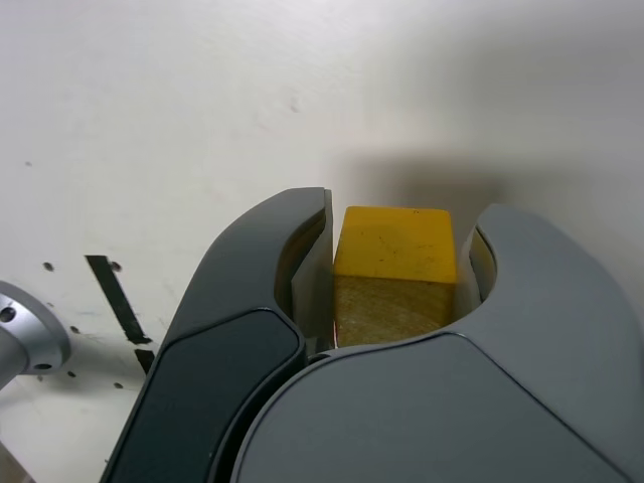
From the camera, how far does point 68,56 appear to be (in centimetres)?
21.3

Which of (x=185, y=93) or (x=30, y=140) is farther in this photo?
(x=30, y=140)

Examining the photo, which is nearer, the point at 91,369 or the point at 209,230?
the point at 209,230

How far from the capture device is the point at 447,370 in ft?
0.198

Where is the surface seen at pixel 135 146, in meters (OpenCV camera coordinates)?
(-0.110, -0.057, 0.233)

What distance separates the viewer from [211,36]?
192 mm

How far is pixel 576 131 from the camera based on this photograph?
0.584 feet

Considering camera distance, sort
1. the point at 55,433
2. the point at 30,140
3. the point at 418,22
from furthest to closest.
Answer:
the point at 55,433 → the point at 30,140 → the point at 418,22

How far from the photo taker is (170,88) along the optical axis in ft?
0.689

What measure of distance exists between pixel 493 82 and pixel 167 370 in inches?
6.99

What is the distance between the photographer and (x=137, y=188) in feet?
0.816

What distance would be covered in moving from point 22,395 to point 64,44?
0.393 m

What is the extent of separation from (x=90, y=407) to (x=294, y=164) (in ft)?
1.185

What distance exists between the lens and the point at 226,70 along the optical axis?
0.652 feet

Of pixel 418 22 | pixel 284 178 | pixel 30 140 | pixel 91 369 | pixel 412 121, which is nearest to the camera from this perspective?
pixel 418 22

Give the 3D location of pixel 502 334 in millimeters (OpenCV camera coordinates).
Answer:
(31, 15, 65)

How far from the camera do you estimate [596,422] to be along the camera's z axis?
0.053 meters

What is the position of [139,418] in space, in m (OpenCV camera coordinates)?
(-0.029, 0.028, 0.062)

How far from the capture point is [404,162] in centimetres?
20.4

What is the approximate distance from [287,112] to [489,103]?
98mm

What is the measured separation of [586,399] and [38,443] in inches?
24.02

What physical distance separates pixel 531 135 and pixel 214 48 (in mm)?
159

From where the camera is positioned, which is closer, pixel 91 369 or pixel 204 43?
pixel 204 43
